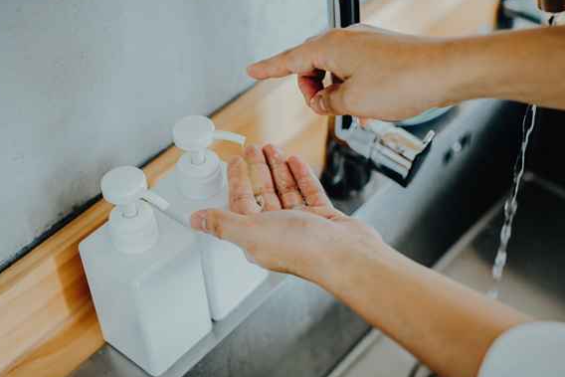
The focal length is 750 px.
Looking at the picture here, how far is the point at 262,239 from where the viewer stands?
58 centimetres

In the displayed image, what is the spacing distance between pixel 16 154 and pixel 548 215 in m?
0.77

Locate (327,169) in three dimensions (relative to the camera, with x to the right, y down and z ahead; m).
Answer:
(0.05, -0.02, 0.83)

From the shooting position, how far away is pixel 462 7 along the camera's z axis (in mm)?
979

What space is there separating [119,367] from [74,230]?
0.13 meters

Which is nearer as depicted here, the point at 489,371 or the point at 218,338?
the point at 489,371

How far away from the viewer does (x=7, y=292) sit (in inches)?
23.9

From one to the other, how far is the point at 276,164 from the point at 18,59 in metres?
0.25

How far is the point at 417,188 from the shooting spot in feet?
2.93

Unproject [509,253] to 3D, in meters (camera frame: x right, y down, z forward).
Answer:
(0.32, 0.09, 1.04)

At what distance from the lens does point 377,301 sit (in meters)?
0.55

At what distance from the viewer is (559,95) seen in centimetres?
55

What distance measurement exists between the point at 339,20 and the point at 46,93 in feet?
0.86

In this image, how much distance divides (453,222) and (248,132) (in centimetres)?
38

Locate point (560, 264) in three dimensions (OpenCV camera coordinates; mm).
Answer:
(382, 104, 1027)

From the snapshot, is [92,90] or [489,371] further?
[92,90]

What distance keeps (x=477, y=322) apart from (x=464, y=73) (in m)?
0.19

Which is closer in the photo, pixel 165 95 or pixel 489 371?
pixel 489 371

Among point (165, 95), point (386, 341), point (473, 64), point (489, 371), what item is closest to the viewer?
point (489, 371)

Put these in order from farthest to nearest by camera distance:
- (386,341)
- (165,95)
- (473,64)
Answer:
(386,341) > (165,95) > (473,64)

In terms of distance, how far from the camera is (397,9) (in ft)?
2.85

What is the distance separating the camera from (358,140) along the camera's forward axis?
0.76 metres

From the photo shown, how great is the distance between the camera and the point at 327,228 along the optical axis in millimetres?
587
